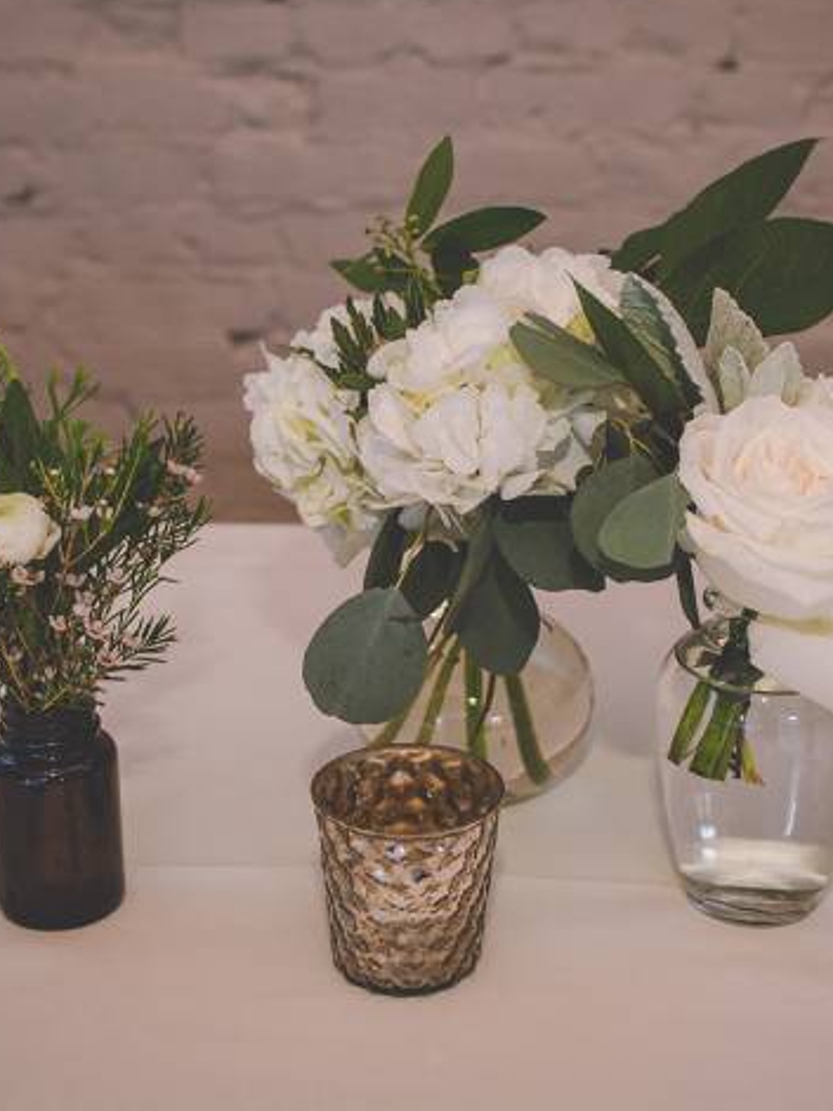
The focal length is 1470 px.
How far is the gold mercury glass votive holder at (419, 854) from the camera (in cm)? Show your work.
Edges: (407, 743), (407, 995)
True size ≈ 11.7 cm
Size in pixels = 995 − 743 = 252 px
Distance from the camera = focal length × true size ÷ size in pixels = 1470 × 11.7 ÷ 252 = 68.2 cm
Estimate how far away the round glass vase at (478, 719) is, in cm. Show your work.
Edges: (360, 729), (590, 729)
True size ≈ 13.4 cm
Size in pixels = 590 − 360 = 230 px
Distance from the camera = focal length × true size ÷ size in pixels = 1470 × 13.4 ÷ 230 = 85.6 cm
